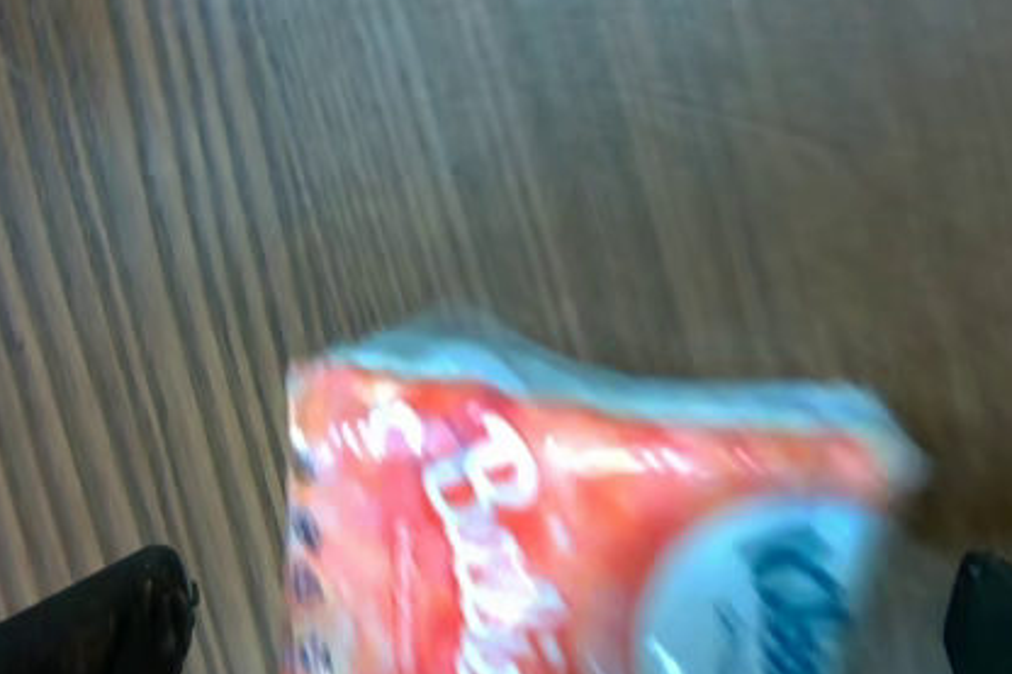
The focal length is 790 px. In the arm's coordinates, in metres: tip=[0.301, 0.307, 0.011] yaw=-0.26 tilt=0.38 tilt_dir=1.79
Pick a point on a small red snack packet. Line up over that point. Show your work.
Small red snack packet: at (577, 558)
Where the gripper would land: (567, 589)
Error right in the picture: about 0.003 m
Error up in the picture: about 0.008 m
Picture right, in the arm's axes = (cos(yaw), sin(yaw)) = (cos(-0.26), sin(-0.26)) = (0.966, -0.257)
Picture up, in the arm's axes = (-sin(yaw), cos(yaw)) = (0.257, 0.966)
Move = error right * picture right + error up * picture up = 0.003 * (0.966, -0.257) + 0.008 * (0.257, 0.966) = (0.005, 0.007) m
New position = tip + move = (0.301, 0.307) + (0.005, 0.007) = (0.306, 0.314) m
Length of the move = sqrt(0.005^2 + 0.007^2) = 0.009 m
Lined up to begin with (within 0.02 m)? 0.009 < 0.02, so yes
